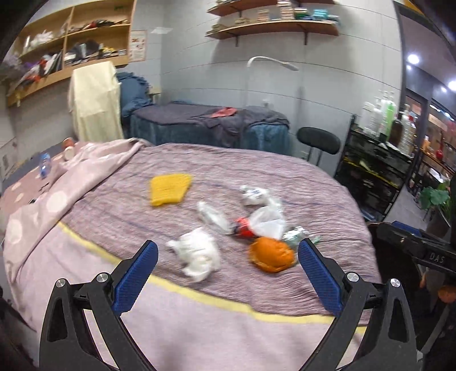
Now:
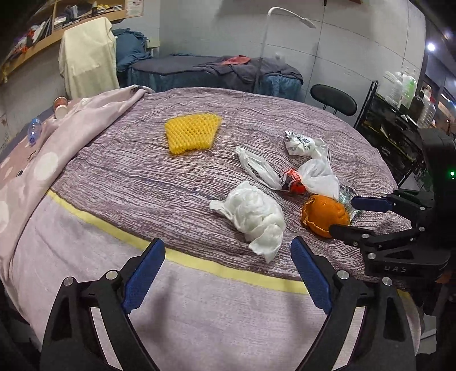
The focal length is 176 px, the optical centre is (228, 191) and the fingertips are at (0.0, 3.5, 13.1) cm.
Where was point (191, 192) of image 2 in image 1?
[160, 234]
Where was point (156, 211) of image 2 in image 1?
[134, 245]
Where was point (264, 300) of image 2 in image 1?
[193, 308]
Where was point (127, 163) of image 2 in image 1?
[121, 210]
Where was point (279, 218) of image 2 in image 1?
[209, 252]
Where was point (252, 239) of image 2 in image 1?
[189, 266]
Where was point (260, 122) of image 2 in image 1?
[225, 177]
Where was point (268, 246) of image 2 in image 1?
[197, 271]
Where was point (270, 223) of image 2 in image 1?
[198, 256]
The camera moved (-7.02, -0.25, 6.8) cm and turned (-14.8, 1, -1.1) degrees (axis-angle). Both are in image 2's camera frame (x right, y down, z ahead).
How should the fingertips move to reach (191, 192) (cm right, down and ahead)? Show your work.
Same point in image 1: (160, 234)
Lens distortion: too large to triangulate
Estimated depth: about 19.2 cm
Right of the camera = (x - centre x) * depth / focal length = (191 - 228) * 19.2 / 176 = -4.0 cm
Down from the camera = (y - centre y) * depth / focal length = (192 - 191) * 19.2 / 176 = 0.1 cm
Offset = (right, down, depth) - fingertips = (-4.0, 0.1, 19.2) - (0.0, 3.5, 13.1) = (-4.0, -3.4, 6.1) cm
Is that point where the fingertips would close? no
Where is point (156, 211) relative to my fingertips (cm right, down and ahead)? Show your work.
Same point in image 1: (134, 245)
Lens distortion: too large to triangulate
Estimated depth: about 15.9 cm
Right of the camera: about -7.1 cm
Down from the camera: about 1.9 cm
Offset = (right, down, depth) - fingertips = (-7.1, 1.9, 15.9) - (0.0, 3.5, 13.1) = (-7.1, -1.6, 2.8) cm
Is that point where the fingertips would close? no
